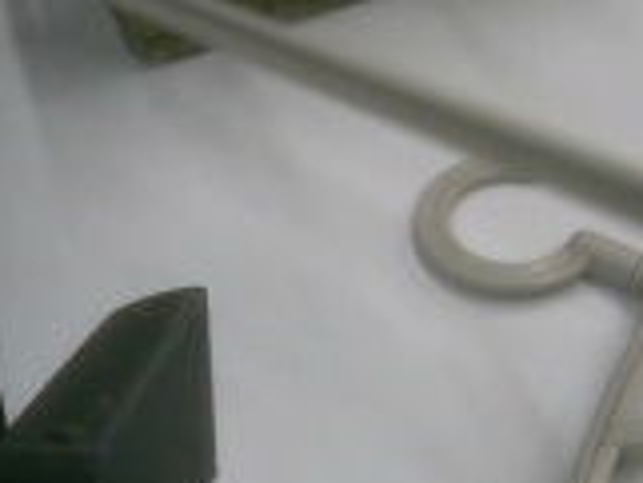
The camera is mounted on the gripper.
Q: Pick the farther one: point (249, 297) or point (209, 141).
A) point (249, 297)
B) point (209, 141)
A: B
Q: How far apart, point to point, are point (209, 141) and point (17, 149)?
A) 2.9 inches
B) 1.5 inches
A: A
Q: Which one is deeper in the image, point (381, 357) or point (181, 397)?
A) point (381, 357)
B) point (181, 397)
A: A
Q: Which sits closer to the camera, point (497, 217) or point (17, 149), in this frame?
A) point (497, 217)
B) point (17, 149)
A: A
Q: Distance between point (497, 217) and point (513, 21) please
A) 4.4 inches
B) 1.3 inches
C) 2.4 inches
A: A
Q: camera to point (513, 21) distance pls
A) 24.0 inches
B) 14.3 inches
A: B
